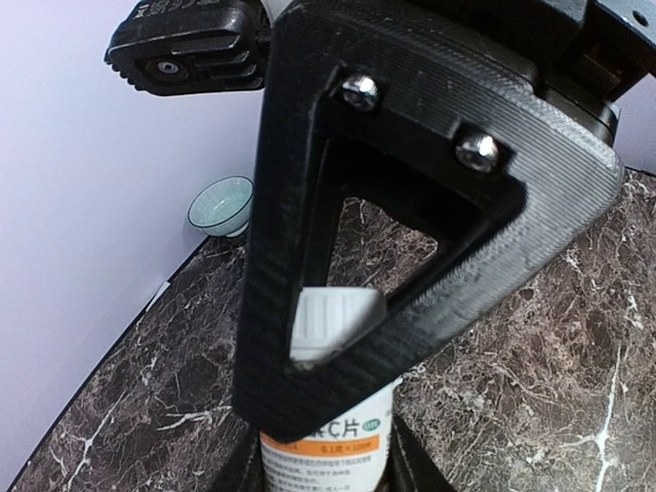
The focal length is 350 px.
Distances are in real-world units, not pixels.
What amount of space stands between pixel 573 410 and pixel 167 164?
60.5cm

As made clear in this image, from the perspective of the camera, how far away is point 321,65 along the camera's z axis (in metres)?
0.050

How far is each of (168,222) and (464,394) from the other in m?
0.480

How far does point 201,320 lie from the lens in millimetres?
453

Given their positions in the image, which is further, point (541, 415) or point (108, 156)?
point (108, 156)

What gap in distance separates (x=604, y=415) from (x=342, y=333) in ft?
1.114

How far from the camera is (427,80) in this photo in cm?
4.6

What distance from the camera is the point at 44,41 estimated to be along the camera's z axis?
0.293 m

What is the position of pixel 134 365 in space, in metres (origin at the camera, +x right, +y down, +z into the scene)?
(-0.261, 0.167, 0.432)

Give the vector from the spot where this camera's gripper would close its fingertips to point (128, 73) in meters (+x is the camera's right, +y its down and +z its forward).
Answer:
(-0.068, -0.114, 0.007)

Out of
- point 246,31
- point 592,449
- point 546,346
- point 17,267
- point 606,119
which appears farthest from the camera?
point 17,267

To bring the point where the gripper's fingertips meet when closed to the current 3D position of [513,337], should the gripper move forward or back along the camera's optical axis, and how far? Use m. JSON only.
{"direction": "forward", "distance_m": 0.223}

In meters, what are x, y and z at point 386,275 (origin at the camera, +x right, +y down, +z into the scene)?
(0.081, 0.034, 0.417)

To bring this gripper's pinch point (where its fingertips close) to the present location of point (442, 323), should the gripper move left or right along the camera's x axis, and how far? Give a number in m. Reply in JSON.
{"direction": "right", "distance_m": 0.017}

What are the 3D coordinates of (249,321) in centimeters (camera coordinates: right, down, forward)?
(-1.2, 1.3, 6.1)

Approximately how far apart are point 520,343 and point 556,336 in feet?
0.136

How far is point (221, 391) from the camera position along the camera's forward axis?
373 millimetres

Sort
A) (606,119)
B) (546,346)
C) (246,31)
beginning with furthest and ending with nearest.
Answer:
(546,346) → (246,31) → (606,119)

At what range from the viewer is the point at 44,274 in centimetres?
38.2

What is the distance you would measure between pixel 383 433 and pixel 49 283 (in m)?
0.507

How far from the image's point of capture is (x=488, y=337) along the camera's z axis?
32.5 centimetres

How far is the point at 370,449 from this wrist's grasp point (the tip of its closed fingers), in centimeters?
2.8

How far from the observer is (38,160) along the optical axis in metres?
0.341

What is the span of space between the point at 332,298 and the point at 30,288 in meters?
0.502

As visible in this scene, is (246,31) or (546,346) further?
(546,346)

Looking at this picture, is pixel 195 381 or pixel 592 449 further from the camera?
pixel 195 381

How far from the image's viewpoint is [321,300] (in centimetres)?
6.8
